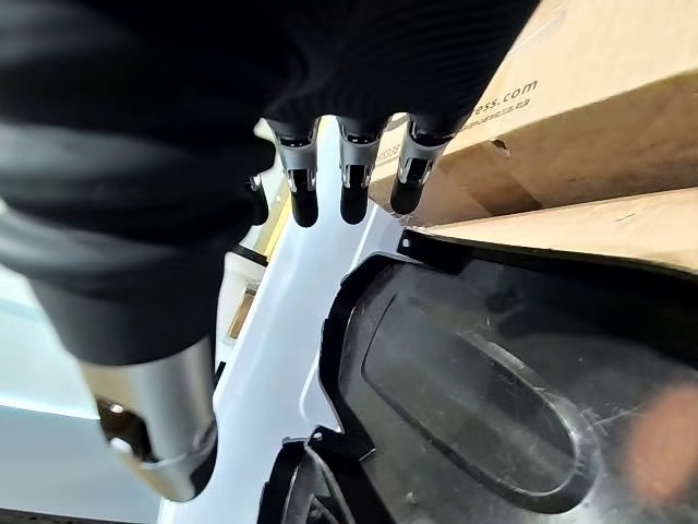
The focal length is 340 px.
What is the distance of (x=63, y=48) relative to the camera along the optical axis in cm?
3.7

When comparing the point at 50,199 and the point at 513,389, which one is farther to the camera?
the point at 513,389

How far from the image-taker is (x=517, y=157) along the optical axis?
16.8 cm

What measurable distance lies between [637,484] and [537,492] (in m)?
0.031

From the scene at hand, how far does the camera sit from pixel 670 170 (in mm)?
130

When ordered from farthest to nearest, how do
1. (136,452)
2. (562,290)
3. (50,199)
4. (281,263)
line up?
(281,263)
(562,290)
(136,452)
(50,199)

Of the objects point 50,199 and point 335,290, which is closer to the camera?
point 50,199

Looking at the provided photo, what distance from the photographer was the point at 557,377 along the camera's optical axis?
0.129 metres

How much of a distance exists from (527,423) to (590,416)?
23mm

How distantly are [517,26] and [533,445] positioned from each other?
0.131 m

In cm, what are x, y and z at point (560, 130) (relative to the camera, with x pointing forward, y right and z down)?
(14.3, 9.4, -6.1)

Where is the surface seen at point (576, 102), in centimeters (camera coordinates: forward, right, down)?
(13.0, 9.2, -6.6)

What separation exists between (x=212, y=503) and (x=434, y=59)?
0.360m

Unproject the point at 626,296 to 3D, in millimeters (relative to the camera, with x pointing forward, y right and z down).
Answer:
(119, 101, 6)

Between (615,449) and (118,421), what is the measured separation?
5.39 inches

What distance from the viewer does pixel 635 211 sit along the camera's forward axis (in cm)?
12.7

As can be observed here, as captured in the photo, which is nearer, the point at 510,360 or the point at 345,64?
the point at 345,64

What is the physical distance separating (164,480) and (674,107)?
0.599 feet

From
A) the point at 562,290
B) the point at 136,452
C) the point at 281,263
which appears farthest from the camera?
the point at 281,263

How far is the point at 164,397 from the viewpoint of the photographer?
2.65 inches

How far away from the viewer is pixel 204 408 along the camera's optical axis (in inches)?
3.00

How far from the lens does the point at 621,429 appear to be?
107mm

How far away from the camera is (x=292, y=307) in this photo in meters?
0.316
